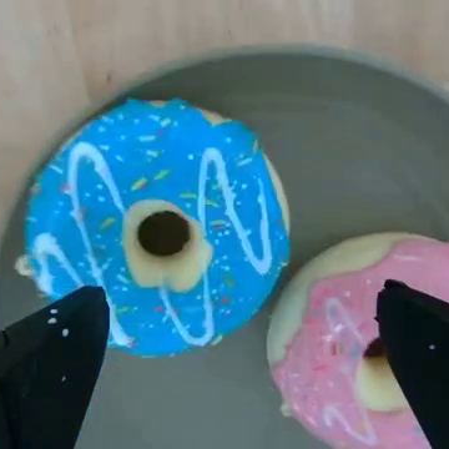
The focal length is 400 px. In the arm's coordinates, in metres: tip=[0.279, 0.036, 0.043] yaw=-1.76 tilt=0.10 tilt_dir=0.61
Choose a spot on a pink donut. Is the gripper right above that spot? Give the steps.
Pink donut: pixel (321, 356)
Spot straight below the gripper: (241, 269)
Offset right in the image ≈ 0.027 m
Offset up in the image ≈ -0.030 m
Image right, in the arm's axes = (cos(yaw), sin(yaw)) = (cos(-1.76), sin(-1.76)) = (-0.188, -0.982)
Image up, in the arm's axes = (-sin(yaw), cos(yaw)) = (0.982, -0.188)
Move = offset right × image right + offset up × image up = 0.027 × (-0.188, -0.982) + (-0.030) × (0.982, -0.188) = (-0.035, -0.021) m
New position = tip + move = (0.279, 0.036) + (-0.035, -0.021) = (0.244, 0.015) m
Distance to move = √((-0.035)² + (-0.021)²) = 0.041 m
Lined up (within 0.02 m)? 0.041 ≥ 0.02, so no
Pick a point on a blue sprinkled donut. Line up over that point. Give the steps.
Blue sprinkled donut: pixel (159, 225)
Spot straight below the gripper: (241, 269)
Offset right in the image ≈ -0.026 m
Offset up in the image ≈ 0.013 m
Image right, in the arm's axes = (cos(yaw), sin(yaw)) = (cos(-1.76), sin(-1.76)) = (-0.188, -0.982)
Image up, in the arm's axes = (-sin(yaw), cos(yaw)) = (0.982, -0.188)
Move = offset right × image right + offset up × image up = -0.026 × (-0.188, -0.982) + 0.013 × (0.982, -0.188) = (0.018, 0.023) m
New position = tip + move = (0.279, 0.036) + (0.018, 0.023) = (0.297, 0.059) m
Distance to move = √(0.018² + 0.023²) = 0.029 m
Already lined up (within 0.02 m)? 0.029 ≥ 0.02, so no
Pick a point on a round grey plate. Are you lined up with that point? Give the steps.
Round grey plate: pixel (389, 137)
Spot straight below the gripper: (241, 269)
Offset right in the image ≈ 0.050 m
Offset up in the image ≈ 0.039 m
Image right, in the arm's axes = (cos(yaw), sin(yaw)) = (cos(-1.76), sin(-1.76)) = (-0.188, -0.982)
Image up, in the arm's axes = (-sin(yaw), cos(yaw)) = (0.982, -0.188)
Move = offset right × image right + offset up × image up = 0.050 × (-0.188, -0.982) + 0.039 × (0.982, -0.188) = (0.029, -0.056) m
New position = tip + move = (0.279, 0.036) + (0.029, -0.056) = (0.308, -0.020) m
Distance to move = √(0.029² + (-0.056)²) = 0.063 m
Lined up (within 0.02 m)? 0.063 ≥ 0.02, so no
